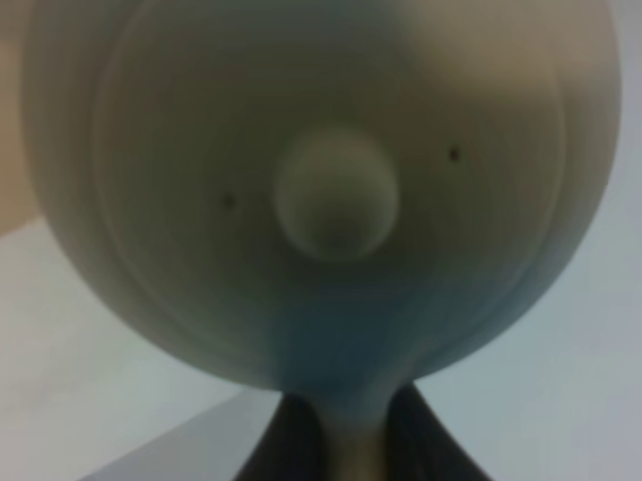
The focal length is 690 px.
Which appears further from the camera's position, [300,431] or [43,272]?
[43,272]

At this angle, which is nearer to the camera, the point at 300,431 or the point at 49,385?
the point at 300,431

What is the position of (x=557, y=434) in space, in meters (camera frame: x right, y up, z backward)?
(0.157, -0.129, -0.462)

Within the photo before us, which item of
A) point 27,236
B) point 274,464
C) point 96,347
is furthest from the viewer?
point 96,347

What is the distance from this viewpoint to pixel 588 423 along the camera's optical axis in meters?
0.451

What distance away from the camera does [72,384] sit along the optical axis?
392 millimetres

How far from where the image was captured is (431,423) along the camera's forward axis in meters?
0.101

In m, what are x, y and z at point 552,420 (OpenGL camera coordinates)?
(0.153, -0.120, -0.461)

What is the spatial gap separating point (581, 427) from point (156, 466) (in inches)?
12.76

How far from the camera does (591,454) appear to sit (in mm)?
455

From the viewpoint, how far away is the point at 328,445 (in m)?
0.110

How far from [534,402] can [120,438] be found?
1.003 feet

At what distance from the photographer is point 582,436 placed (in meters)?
0.455

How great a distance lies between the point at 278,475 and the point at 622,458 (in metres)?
0.425

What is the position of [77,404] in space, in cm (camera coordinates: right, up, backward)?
(-14.7, -10.0, -42.0)

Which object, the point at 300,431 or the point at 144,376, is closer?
the point at 300,431

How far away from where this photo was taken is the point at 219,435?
1.825 feet

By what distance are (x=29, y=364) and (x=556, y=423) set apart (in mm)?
328

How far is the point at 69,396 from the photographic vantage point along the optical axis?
40.3 cm

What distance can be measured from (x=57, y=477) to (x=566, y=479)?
362mm

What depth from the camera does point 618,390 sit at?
0.437m

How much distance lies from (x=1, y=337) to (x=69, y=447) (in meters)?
0.200

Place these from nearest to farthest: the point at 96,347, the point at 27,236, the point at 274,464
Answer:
1. the point at 274,464
2. the point at 27,236
3. the point at 96,347
